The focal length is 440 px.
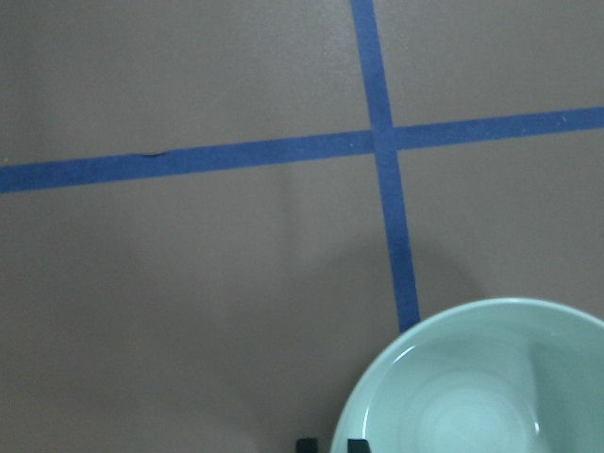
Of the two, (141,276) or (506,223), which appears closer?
(141,276)

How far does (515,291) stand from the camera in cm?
19.5

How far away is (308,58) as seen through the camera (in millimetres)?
183

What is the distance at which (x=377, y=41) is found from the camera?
0.188m

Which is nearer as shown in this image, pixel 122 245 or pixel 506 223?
pixel 122 245

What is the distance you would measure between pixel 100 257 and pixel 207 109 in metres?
0.071

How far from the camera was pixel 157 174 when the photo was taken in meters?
0.173

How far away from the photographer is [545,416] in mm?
187

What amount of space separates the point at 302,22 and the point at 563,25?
12.3 cm

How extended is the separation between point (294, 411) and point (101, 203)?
0.113 m

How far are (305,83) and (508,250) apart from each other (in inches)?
4.52

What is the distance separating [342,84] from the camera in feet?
0.607

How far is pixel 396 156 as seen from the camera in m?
0.188

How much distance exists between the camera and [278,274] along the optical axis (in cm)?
17.9

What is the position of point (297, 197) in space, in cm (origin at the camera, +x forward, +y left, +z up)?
(18.1, 0.2, 1.3)

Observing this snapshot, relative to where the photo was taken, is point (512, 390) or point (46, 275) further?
point (512, 390)

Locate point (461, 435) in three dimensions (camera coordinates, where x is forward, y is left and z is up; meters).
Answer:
(0.184, -0.067, -0.087)

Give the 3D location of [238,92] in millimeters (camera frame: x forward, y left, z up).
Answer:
(178, 26, 55)

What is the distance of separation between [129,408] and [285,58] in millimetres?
152

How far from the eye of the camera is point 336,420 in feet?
0.592

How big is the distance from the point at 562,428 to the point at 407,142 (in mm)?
138
